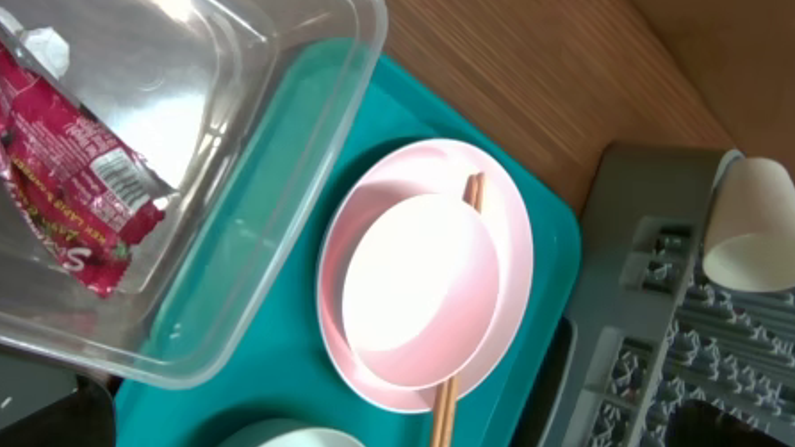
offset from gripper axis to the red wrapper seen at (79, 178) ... 14.3 centimeters left, then 2.8 centimeters down
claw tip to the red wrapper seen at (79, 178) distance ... 22.7 centimeters
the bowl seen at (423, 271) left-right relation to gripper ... Right
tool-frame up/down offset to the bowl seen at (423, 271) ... 13.9 centimeters down
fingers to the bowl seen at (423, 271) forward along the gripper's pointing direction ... 27.4 centimeters
